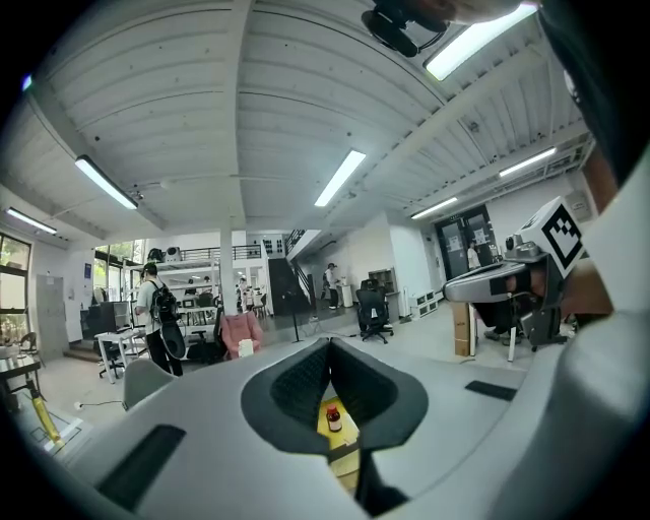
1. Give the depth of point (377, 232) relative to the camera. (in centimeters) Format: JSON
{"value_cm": 398.9}
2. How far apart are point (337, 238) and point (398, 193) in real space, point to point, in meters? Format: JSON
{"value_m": 2.666}
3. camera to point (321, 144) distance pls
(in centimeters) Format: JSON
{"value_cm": 165.5}
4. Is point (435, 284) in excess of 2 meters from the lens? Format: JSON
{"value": true}
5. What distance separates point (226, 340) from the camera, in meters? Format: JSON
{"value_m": 1.869}
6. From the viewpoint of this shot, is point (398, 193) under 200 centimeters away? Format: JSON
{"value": false}
